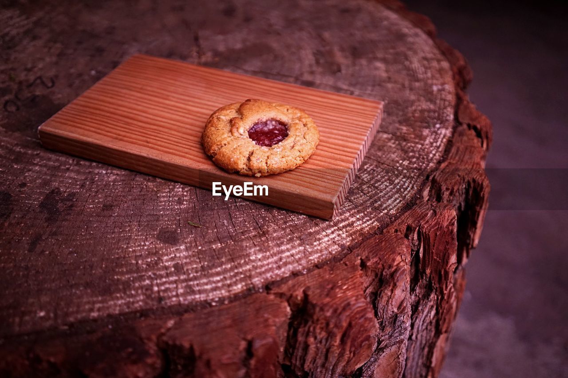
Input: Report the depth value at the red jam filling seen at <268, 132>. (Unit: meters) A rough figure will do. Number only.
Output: 0.52
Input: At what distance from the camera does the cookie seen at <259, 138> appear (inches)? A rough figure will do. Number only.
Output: 20
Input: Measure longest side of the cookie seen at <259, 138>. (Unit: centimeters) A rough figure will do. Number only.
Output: 7
